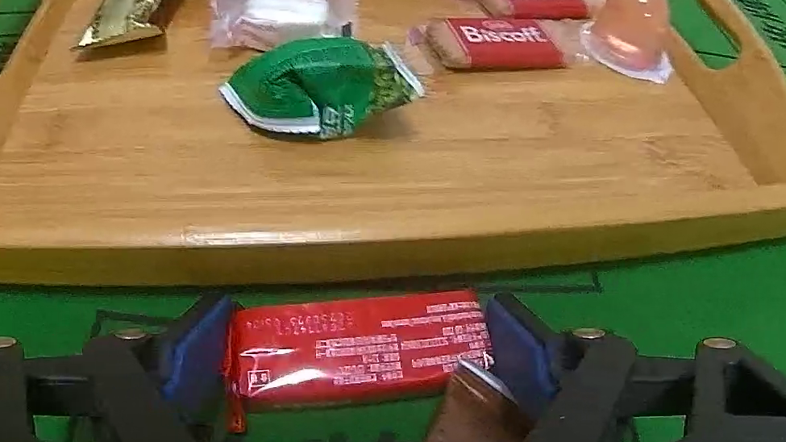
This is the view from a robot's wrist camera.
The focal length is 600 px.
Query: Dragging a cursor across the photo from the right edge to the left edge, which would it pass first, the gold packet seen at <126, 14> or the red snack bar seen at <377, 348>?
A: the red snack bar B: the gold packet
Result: A
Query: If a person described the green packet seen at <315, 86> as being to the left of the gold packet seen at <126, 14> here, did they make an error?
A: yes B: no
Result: A
